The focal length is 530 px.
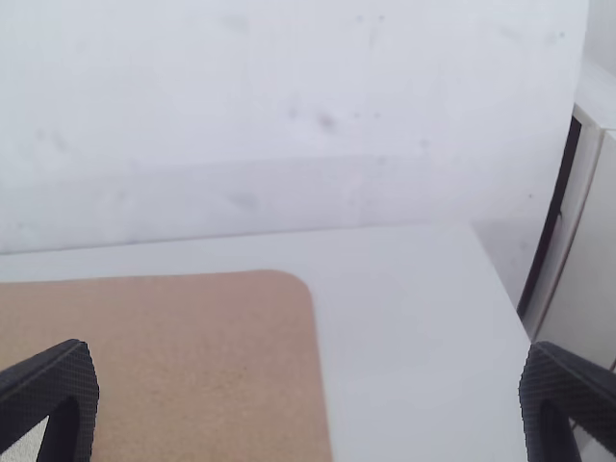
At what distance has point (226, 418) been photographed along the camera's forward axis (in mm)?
364

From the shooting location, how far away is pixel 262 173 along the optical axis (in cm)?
70.9

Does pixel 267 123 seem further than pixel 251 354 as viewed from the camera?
Yes

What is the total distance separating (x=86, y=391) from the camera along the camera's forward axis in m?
0.094

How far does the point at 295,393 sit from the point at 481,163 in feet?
1.703

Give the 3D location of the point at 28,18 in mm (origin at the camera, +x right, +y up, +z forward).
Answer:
(-347, 272, 492)

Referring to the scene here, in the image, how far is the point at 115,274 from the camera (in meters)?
0.487

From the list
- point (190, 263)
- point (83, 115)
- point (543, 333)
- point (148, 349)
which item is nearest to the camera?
point (148, 349)

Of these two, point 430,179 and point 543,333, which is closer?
point 430,179

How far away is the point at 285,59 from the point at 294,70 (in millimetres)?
20

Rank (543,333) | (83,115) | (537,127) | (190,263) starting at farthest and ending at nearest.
(543,333), (537,127), (83,115), (190,263)

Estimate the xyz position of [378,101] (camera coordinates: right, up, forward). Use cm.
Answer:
(8.3, 18.4, 66.6)

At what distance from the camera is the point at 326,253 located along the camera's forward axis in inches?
20.24

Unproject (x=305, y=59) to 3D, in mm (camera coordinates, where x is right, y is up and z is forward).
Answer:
(-11, 223, 610)

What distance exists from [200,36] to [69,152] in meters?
0.237

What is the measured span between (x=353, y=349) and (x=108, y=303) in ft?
0.739

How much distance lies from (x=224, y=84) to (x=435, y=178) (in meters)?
0.341

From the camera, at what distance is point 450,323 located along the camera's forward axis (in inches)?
17.36

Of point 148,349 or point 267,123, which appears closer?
point 148,349

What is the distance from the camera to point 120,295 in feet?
1.518

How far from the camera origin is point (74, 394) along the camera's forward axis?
88 mm

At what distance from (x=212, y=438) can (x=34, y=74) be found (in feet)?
1.604

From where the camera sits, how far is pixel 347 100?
0.658 meters
